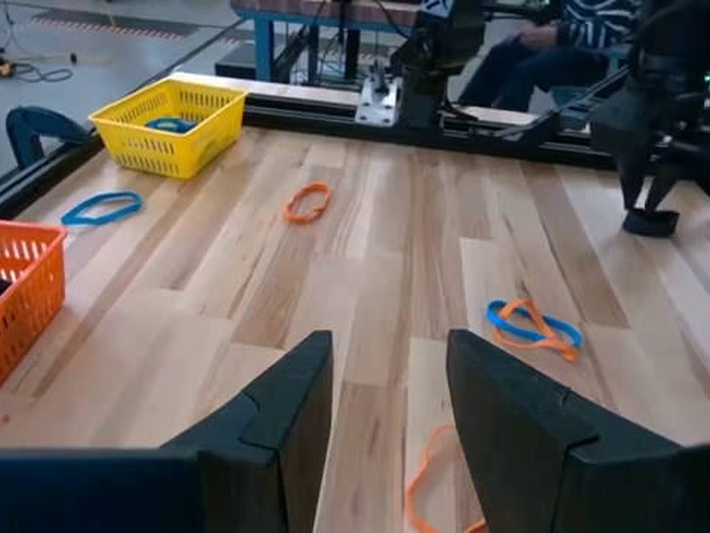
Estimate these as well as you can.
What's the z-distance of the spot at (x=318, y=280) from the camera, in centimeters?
Roughly 39.7 cm from the viewpoint.
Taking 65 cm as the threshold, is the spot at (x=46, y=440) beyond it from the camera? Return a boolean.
false
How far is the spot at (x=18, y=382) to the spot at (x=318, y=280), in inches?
Around 8.5 in, point to point.
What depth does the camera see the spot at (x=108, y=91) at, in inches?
I'd estimate 122.4 in.
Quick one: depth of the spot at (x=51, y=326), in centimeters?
Depth: 33.2 cm.
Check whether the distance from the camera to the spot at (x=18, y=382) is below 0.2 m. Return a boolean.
false
